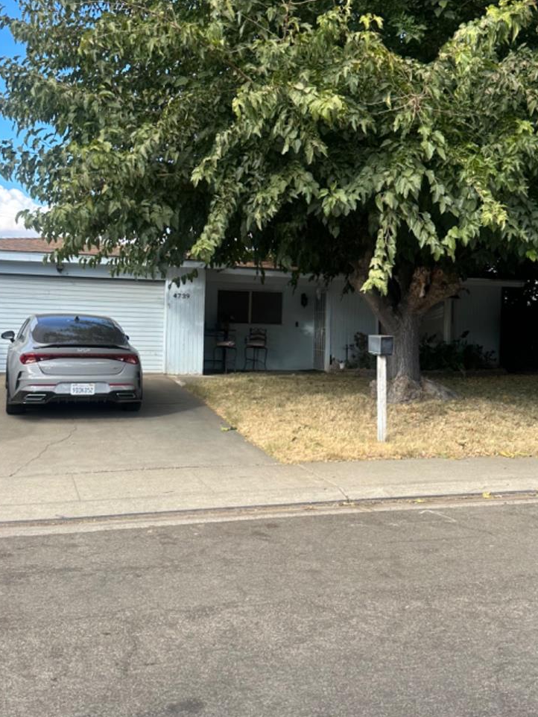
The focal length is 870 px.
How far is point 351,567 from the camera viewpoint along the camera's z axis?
575 centimetres

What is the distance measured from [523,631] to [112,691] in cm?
210

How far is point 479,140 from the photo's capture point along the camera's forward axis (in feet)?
31.6

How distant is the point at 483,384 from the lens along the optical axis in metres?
16.7

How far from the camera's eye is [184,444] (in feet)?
34.9

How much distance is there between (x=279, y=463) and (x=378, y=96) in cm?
407

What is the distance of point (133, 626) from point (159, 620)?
0.50 ft

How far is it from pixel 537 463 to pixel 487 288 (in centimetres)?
1318

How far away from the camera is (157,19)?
963 centimetres

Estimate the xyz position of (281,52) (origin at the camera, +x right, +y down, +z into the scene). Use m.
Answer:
(0.13, -3.13, 8.73)

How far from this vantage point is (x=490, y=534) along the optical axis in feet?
21.7

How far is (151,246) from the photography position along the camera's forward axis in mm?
12552

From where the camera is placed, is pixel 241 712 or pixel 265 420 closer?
pixel 241 712

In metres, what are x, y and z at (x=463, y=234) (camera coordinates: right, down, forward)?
(2.05, -1.31, 9.00)

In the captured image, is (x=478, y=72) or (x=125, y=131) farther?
(x=125, y=131)

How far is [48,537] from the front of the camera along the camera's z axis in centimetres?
670

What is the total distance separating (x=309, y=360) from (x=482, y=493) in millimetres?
13468

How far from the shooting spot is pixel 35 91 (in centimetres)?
1080

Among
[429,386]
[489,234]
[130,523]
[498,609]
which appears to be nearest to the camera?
[498,609]

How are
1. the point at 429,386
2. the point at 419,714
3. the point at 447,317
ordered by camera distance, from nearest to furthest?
the point at 419,714 < the point at 429,386 < the point at 447,317

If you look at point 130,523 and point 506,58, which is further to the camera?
point 506,58

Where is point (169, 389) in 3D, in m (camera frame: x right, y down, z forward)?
(-1.86, 0.57, 16.41)

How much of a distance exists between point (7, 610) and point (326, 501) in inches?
137
